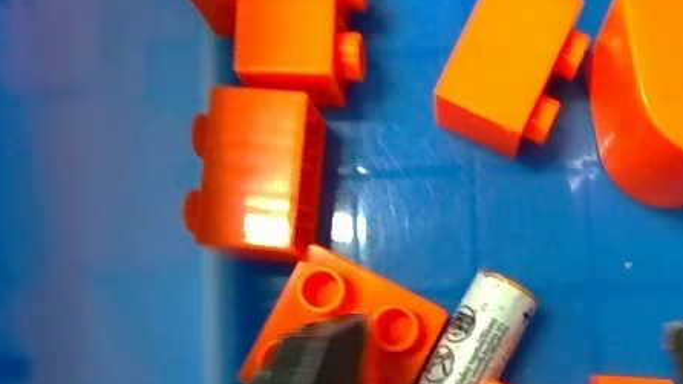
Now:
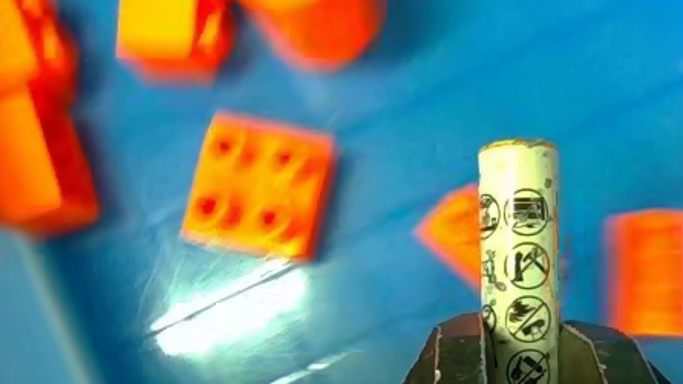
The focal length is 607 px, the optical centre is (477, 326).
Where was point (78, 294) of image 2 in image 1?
hidden
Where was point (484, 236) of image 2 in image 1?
out of view
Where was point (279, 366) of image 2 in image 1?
out of view
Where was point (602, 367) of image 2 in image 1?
on the gripper
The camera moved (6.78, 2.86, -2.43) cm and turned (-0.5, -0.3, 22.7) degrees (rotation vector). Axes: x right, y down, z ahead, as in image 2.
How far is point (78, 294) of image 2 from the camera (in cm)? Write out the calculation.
Match in image 1: hidden, so can't triangulate
Depth: about 15.1 cm
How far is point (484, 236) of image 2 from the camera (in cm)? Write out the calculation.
Match in image 1: out of view, so can't triangulate
Depth: about 11.2 cm
